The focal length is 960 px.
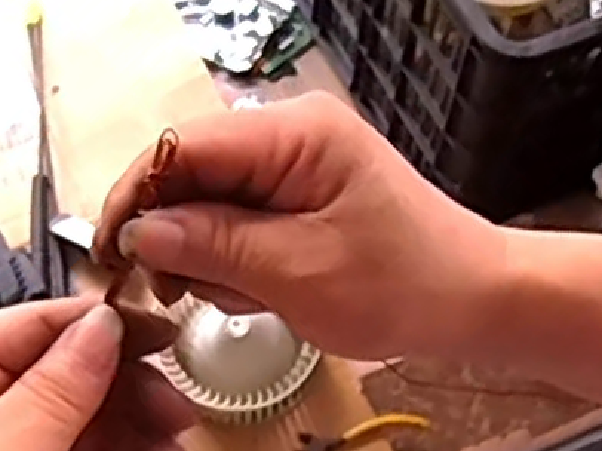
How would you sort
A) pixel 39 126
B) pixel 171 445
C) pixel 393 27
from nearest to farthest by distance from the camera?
1. pixel 171 445
2. pixel 393 27
3. pixel 39 126

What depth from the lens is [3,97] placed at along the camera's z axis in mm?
1011

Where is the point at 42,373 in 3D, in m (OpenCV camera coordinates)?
(-0.075, 0.043, 0.273)

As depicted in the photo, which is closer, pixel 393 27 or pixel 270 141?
pixel 270 141

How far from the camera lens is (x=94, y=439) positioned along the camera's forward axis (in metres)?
0.309

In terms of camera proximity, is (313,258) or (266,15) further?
(266,15)

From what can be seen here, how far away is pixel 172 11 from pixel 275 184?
0.816 metres

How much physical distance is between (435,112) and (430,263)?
1.947 ft

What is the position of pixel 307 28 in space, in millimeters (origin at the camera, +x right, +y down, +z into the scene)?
(7, -216, 1079)

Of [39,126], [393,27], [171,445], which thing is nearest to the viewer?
[171,445]

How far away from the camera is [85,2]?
3.468 feet

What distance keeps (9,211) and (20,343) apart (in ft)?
2.242

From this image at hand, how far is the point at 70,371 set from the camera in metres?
0.274

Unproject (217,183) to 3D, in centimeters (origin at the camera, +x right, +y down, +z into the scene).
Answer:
(-2.5, -1.2, 28.6)

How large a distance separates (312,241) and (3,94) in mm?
810

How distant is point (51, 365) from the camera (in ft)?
0.900

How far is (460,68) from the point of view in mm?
787

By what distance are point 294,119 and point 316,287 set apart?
50 millimetres

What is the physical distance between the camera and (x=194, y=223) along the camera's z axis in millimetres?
281

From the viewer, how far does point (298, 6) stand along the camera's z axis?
1.085 metres

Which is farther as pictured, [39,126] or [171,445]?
[39,126]

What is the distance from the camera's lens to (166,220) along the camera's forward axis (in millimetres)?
279
